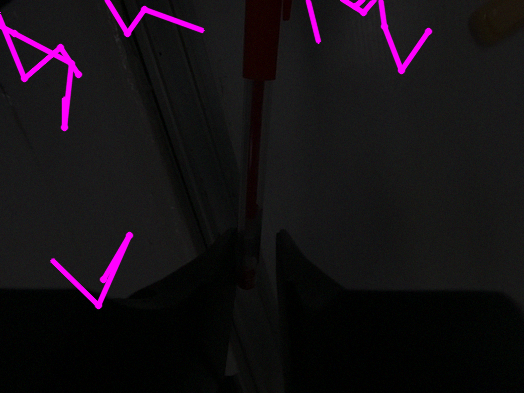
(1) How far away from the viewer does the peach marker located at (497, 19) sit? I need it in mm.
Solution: 187
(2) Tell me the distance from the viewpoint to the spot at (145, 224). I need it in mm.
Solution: 314
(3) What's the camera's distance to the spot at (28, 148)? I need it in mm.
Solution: 328
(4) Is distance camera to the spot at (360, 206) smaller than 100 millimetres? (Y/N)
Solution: N
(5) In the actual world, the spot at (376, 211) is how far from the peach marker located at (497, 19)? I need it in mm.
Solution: 145
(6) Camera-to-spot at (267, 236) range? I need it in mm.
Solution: 293
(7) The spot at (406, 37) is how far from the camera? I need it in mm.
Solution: 214
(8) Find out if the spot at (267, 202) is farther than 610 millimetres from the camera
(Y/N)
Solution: N
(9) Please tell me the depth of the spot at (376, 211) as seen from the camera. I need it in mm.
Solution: 259
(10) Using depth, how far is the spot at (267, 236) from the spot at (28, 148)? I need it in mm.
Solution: 265
